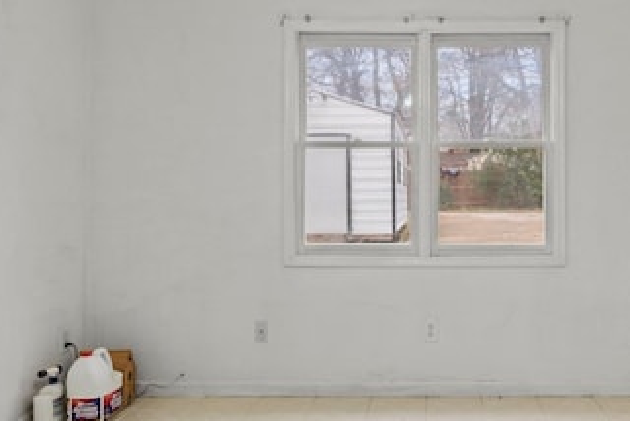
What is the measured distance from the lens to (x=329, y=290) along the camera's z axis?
403 cm

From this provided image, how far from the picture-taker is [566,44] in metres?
3.82

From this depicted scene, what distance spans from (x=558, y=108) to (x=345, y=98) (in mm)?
1218

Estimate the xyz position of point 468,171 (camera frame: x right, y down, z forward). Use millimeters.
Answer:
(893, -227, 4018)

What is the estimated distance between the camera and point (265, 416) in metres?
3.70

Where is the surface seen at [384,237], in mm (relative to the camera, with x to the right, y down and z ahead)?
(410, 159, 4081)

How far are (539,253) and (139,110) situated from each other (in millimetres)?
2393

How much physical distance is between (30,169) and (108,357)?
1.04 metres

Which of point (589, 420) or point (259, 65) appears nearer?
point (589, 420)

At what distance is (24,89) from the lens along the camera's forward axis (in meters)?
3.66

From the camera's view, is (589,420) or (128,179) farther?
(128,179)

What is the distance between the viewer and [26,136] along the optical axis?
367 cm

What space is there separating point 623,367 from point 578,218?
877 mm

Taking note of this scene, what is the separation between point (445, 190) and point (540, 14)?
112cm

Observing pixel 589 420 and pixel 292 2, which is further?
pixel 292 2

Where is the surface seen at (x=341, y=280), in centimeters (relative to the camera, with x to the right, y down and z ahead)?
(16, 40, 403)

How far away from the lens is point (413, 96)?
4.03 metres

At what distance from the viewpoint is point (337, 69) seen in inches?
162

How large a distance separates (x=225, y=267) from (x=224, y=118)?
839 mm

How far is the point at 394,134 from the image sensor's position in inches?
160

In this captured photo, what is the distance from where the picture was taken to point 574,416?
343cm
